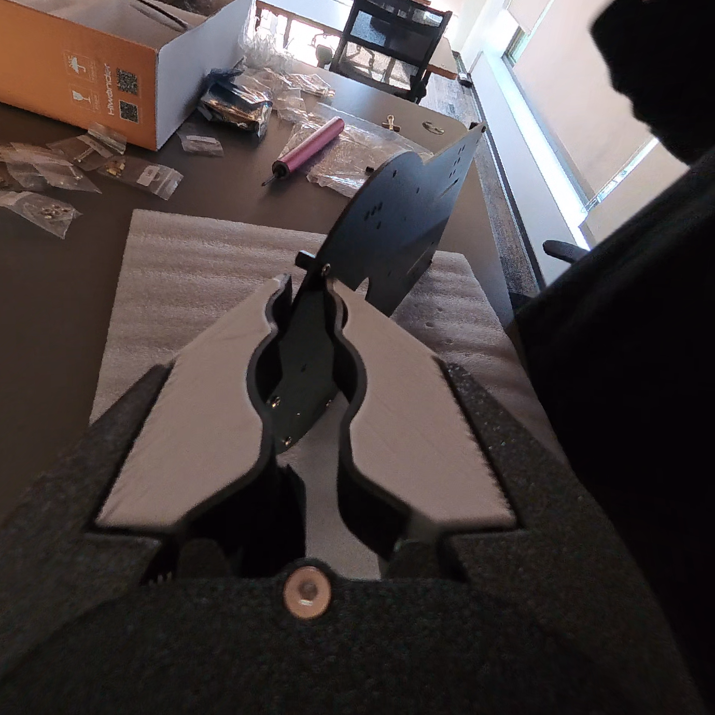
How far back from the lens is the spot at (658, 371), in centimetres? 28.4 centimetres from the camera.
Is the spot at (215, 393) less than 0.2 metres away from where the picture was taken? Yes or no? yes
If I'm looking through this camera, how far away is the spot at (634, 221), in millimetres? Close to 320 millimetres.
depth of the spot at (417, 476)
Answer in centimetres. 7.4 centimetres, roughly.
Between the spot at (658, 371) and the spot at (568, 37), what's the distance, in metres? 3.879 metres
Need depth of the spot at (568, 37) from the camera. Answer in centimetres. The spot at (568, 37) sits about 304.9 centimetres away.
